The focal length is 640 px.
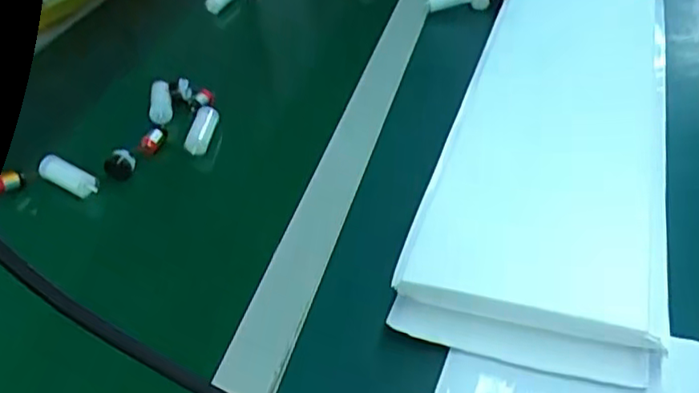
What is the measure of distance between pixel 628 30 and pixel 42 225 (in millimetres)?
614

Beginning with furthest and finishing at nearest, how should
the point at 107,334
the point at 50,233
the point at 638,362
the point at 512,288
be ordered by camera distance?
1. the point at 512,288
2. the point at 50,233
3. the point at 638,362
4. the point at 107,334

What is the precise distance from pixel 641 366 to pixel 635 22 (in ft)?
1.446

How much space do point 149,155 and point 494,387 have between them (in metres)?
0.376

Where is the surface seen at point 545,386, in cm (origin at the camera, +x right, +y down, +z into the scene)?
(11.0, 10.7, 36.1)

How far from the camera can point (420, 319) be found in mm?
387

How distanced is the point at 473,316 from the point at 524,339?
0.106ft

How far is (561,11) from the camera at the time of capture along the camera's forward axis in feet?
2.166

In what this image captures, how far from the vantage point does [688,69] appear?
1.944 feet

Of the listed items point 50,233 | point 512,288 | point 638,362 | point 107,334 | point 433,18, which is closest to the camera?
point 107,334

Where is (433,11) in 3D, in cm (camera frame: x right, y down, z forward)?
(9.6, -21.2, 73.3)

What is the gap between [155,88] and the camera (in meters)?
0.645

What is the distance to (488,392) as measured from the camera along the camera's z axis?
365 mm

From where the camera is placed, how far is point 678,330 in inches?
27.96

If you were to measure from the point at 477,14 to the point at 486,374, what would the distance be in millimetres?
502

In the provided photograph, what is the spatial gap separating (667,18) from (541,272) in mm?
484

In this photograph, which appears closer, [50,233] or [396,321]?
[396,321]

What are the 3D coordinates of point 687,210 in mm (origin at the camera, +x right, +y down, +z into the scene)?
(338, 14, 641)

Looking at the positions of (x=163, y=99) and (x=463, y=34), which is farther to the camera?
(x=463, y=34)

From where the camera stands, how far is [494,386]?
1.203 ft

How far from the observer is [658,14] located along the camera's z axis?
671mm

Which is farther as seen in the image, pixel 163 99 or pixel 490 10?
pixel 490 10

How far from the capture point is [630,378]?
0.354 meters
